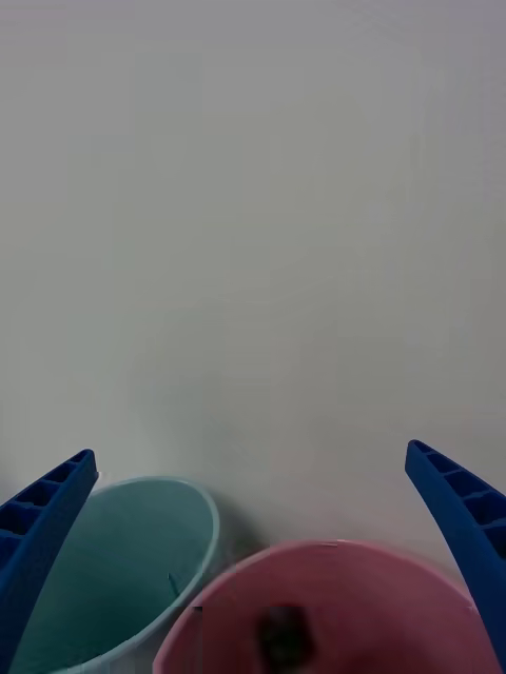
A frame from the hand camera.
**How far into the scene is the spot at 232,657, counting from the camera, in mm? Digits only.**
247

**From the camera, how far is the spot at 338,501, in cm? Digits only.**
26.7

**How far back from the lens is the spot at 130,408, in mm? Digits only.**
368

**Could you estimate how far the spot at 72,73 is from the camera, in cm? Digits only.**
28.0

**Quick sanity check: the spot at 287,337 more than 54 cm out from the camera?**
no

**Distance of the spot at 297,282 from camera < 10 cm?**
no

